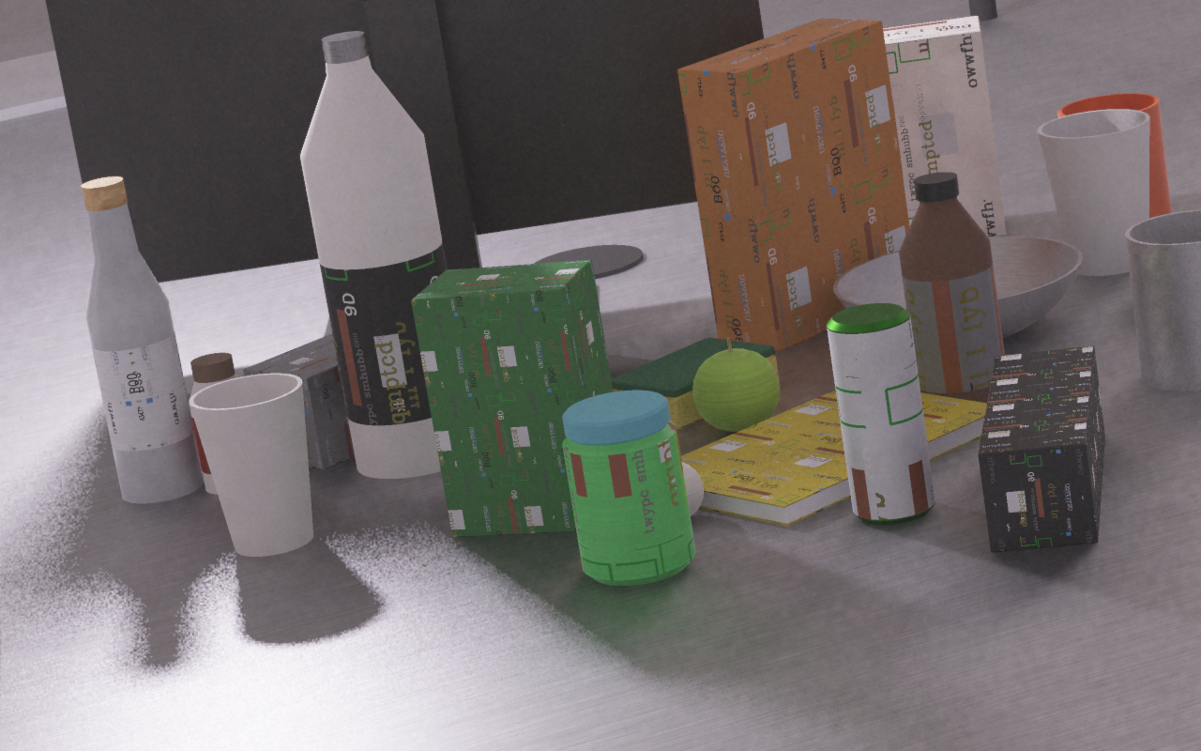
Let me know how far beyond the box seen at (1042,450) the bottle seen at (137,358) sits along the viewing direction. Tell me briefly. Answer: Around 1.2 ft, I think.
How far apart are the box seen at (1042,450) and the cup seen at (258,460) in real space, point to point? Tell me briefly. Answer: Just about 1.8 ft.
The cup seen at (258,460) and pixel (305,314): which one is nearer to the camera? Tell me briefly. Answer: It looks like the cup seen at (258,460) is nearer.
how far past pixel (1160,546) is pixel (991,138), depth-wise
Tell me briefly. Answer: About 2.4 ft further away.
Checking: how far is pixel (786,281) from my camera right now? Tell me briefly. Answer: It's about 8.8 ft away.
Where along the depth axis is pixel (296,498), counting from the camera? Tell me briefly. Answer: 7.9 ft or so.
